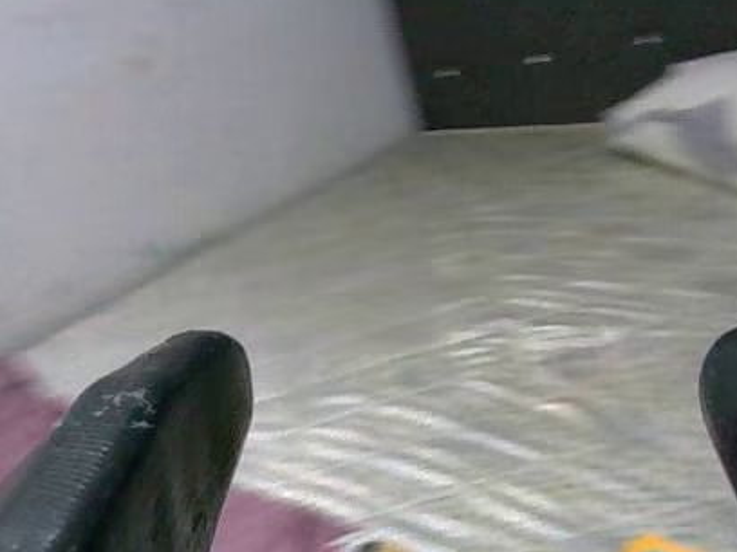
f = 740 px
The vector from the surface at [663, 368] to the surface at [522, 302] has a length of twenty-five centimetres.
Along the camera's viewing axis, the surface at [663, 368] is seventy-four centimetres out.
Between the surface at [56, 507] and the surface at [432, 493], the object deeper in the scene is the surface at [432, 493].
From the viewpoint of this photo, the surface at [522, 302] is ninety-six centimetres away.
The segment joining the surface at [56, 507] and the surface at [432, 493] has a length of sixty-four centimetres.
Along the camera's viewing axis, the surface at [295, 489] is seventy-four centimetres out.
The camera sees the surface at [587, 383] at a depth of seventy-six centimetres.
